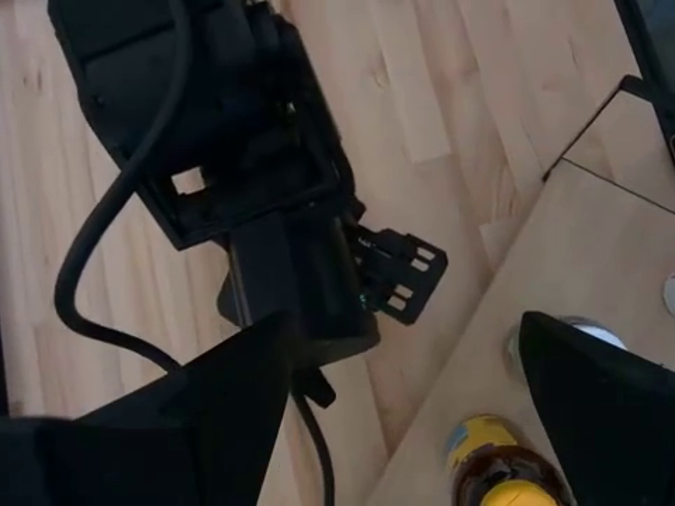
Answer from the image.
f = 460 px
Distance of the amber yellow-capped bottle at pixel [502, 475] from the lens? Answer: Approximately 25.7 centimetres.
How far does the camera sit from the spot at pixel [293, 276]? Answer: The camera is 18.3 centimetres from the spot at pixel [293, 276].
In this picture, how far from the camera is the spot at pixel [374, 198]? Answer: 46.3 centimetres or so.
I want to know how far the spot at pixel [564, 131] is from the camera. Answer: About 43.5 centimetres.
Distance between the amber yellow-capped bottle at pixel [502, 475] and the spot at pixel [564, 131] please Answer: 33.4 centimetres or so.
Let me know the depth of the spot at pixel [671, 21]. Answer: About 120.9 centimetres.
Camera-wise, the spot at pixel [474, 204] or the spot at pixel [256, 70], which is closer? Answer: the spot at pixel [256, 70]
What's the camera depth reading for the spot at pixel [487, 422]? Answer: 34.3 centimetres.
